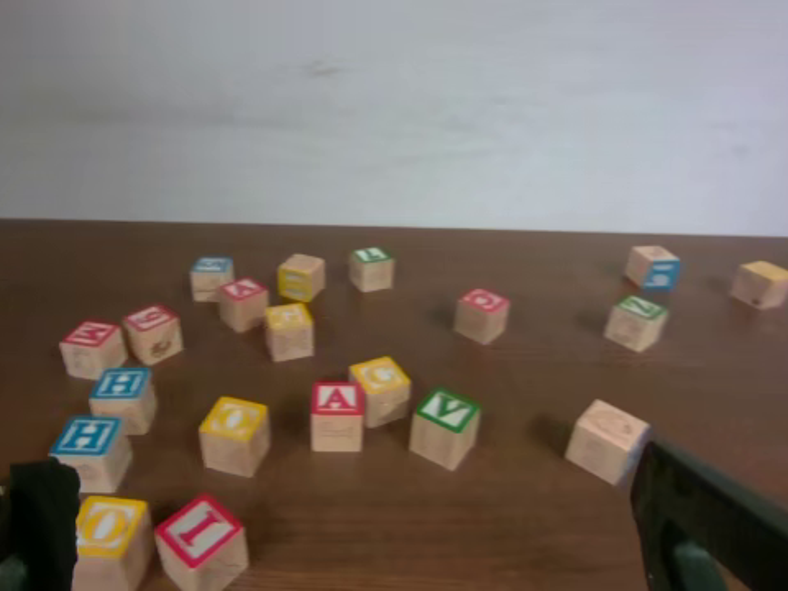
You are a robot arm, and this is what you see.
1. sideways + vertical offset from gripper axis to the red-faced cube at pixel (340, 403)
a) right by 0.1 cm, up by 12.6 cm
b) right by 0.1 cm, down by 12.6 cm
b
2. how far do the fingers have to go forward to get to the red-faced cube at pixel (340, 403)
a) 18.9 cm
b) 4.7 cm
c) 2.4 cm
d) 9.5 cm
a
